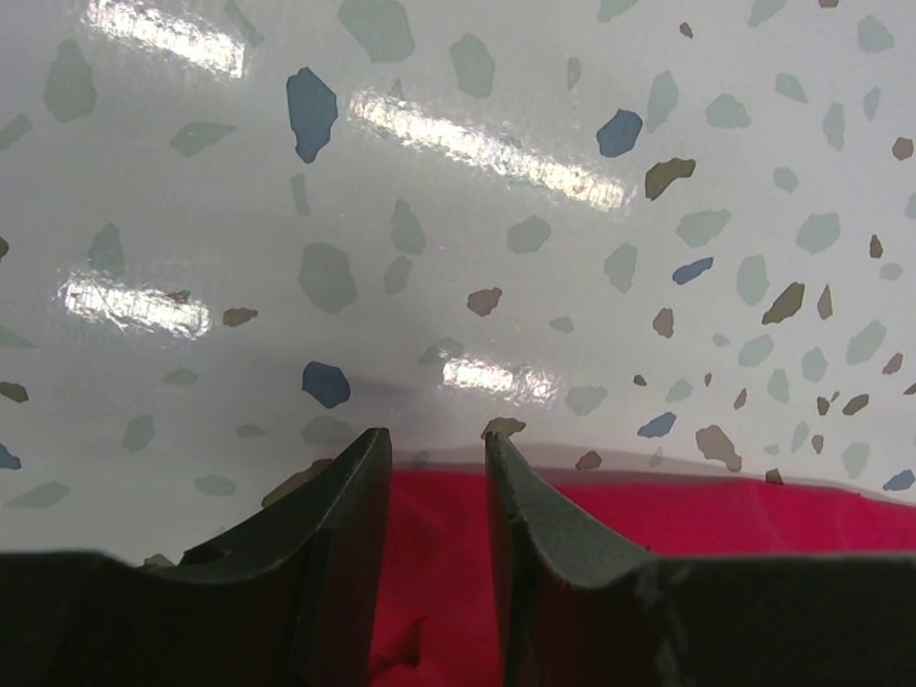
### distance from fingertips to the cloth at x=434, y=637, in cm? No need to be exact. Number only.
9

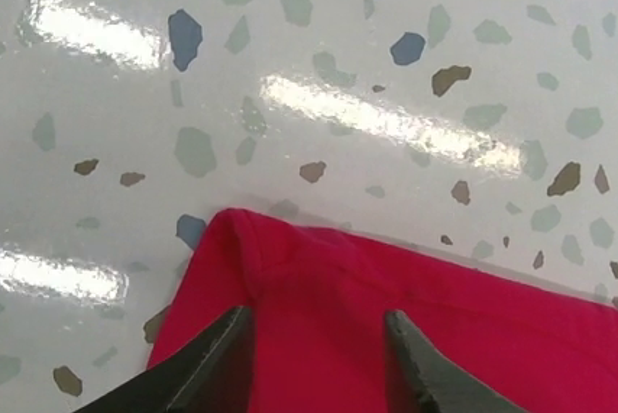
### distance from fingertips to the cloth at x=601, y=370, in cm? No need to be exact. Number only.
18

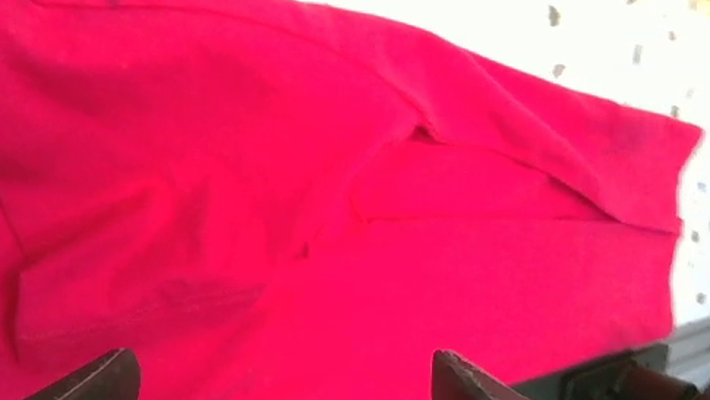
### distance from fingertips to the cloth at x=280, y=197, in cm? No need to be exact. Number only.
13

